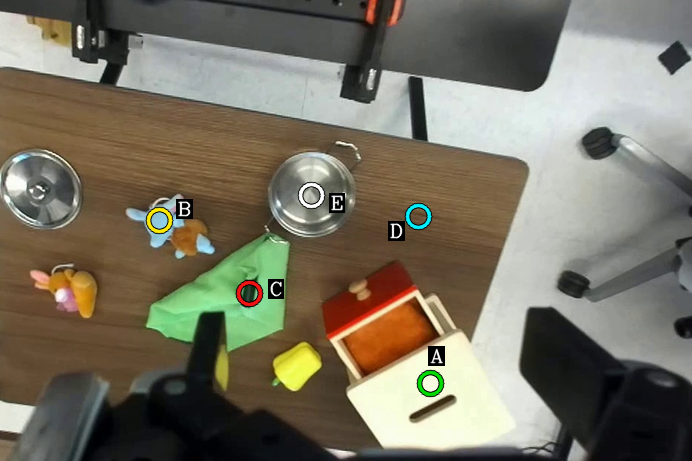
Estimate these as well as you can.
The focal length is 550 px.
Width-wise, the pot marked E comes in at 10 centimetres.
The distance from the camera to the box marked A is 61 centimetres.
